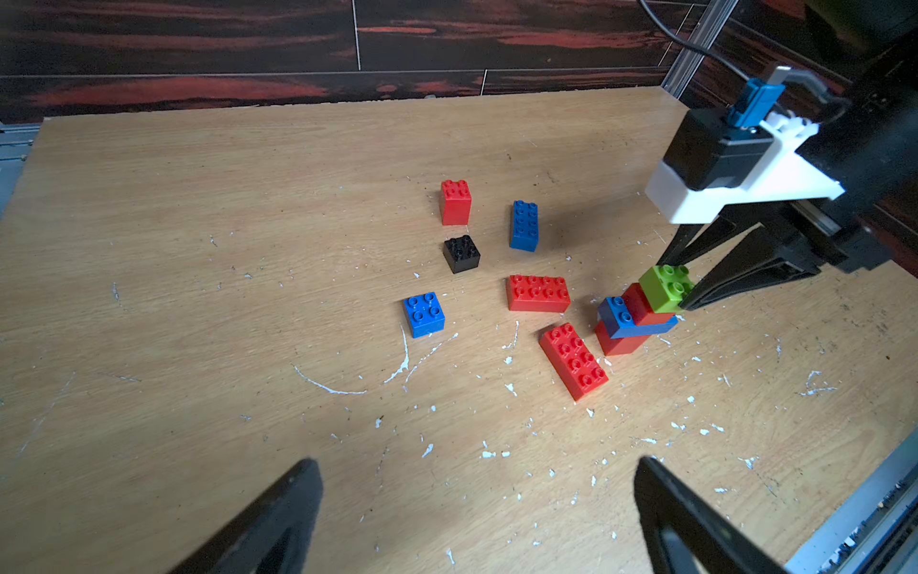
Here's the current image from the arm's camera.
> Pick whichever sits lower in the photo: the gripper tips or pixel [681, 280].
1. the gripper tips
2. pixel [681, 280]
1
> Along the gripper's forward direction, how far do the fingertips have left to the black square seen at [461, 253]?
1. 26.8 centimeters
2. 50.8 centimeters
1
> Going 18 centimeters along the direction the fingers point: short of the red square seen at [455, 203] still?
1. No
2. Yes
2
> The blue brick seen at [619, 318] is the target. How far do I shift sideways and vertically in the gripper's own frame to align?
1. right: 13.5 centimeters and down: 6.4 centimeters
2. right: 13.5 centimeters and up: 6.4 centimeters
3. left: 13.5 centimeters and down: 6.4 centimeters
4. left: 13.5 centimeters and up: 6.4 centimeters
1
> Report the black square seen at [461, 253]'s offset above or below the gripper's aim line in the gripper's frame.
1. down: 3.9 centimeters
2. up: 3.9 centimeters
1
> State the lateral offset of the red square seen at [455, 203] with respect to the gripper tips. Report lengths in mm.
Left: 14 millimeters
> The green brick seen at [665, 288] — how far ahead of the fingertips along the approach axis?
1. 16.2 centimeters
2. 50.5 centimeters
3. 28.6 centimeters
1
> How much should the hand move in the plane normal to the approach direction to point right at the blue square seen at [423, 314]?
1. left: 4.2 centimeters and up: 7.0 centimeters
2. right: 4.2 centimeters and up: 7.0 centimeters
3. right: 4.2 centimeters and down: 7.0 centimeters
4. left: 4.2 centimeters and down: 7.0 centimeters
4
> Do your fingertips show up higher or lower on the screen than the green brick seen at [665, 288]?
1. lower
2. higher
1
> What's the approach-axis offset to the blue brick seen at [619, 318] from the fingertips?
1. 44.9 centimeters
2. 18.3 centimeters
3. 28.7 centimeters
2
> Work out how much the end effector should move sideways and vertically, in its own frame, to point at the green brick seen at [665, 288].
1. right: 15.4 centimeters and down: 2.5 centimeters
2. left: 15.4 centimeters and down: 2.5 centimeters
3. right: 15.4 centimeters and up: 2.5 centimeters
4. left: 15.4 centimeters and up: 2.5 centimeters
1
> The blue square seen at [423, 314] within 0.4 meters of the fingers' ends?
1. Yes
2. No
1
